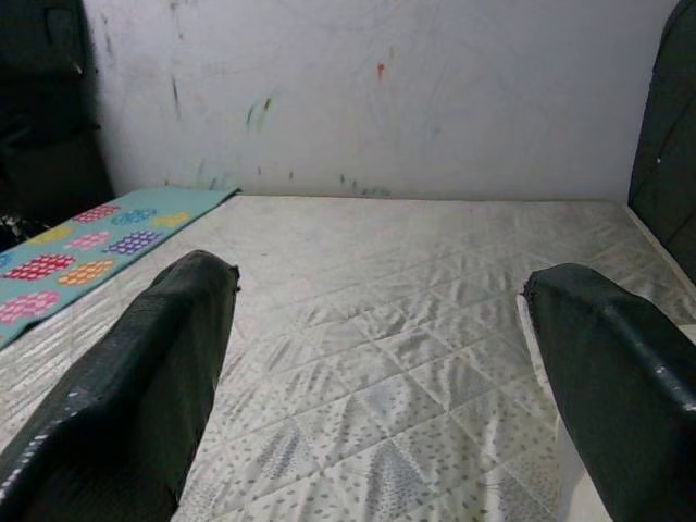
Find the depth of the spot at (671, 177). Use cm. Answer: ~92.1 centimetres
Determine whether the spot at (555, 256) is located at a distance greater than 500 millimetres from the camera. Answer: yes
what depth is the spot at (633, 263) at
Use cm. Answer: ~89.9 centimetres
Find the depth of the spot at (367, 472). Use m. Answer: ~0.531 metres
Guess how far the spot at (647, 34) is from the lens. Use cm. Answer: ~101.5 centimetres
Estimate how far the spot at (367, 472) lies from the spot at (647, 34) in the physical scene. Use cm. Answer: ~112.7 centimetres
